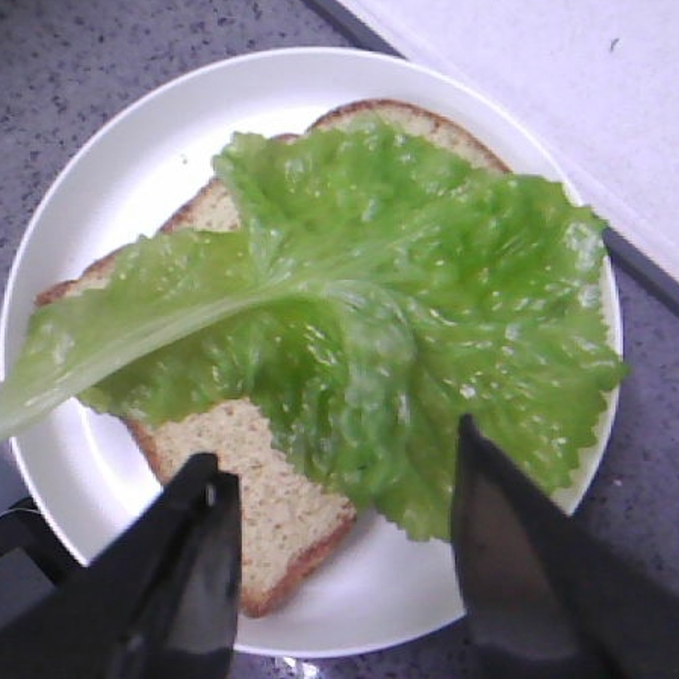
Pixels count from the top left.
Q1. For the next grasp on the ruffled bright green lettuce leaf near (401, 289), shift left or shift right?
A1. Right

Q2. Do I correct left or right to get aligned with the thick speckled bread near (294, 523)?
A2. Left

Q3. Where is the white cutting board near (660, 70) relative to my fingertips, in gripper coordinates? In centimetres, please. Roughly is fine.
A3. 11 centimetres to the right, 5 centimetres up, 17 centimetres forward

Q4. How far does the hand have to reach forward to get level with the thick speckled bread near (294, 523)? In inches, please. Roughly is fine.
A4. 3 inches

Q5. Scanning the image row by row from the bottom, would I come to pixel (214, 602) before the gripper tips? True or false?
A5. True

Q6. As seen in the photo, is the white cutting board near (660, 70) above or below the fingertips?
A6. Above

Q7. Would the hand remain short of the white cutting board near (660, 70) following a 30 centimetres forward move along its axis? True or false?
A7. False

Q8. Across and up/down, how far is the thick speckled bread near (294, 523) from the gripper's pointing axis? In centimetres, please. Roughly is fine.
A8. 1 centimetre to the left, then 6 centimetres down

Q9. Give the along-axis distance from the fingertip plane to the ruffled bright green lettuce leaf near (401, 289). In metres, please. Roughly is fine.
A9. 0.09 metres

